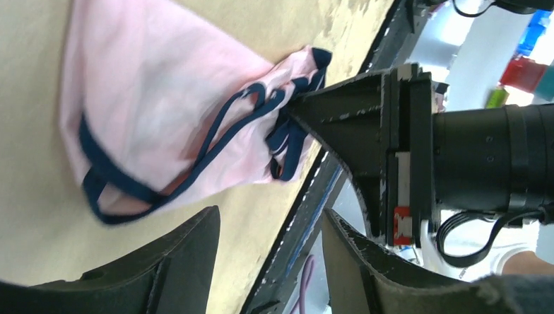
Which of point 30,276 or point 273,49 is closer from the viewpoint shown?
point 30,276

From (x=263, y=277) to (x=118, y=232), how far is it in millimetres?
238

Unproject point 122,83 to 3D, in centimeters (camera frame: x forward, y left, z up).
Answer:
(12.7, 6.3, 3.0)

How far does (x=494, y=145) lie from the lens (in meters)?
0.142

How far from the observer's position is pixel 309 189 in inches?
14.11

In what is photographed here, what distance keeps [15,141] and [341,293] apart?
122 millimetres

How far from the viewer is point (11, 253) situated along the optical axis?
12.1 centimetres

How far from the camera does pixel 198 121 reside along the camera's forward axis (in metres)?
0.171

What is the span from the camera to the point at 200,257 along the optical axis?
0.369 ft

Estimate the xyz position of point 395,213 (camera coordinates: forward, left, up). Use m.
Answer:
(0.153, -0.060, -0.029)

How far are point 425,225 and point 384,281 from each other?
0.095 metres

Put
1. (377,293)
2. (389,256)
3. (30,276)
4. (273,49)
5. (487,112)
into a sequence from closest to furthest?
(377,293), (389,256), (30,276), (487,112), (273,49)

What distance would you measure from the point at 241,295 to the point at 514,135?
0.293 metres

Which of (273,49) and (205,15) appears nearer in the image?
(205,15)

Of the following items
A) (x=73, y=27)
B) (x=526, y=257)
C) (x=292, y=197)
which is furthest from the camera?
(x=526, y=257)

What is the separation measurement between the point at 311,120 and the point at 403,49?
28.7 centimetres

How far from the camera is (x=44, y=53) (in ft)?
0.339

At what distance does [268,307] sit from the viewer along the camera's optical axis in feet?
1.285

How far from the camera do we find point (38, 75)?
0.105 metres

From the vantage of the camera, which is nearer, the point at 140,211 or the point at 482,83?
the point at 140,211

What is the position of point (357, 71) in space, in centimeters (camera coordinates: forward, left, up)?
(33.8, -9.0, 9.5)

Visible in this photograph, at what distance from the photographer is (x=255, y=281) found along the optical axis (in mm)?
349

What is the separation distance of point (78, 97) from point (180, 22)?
0.053 meters
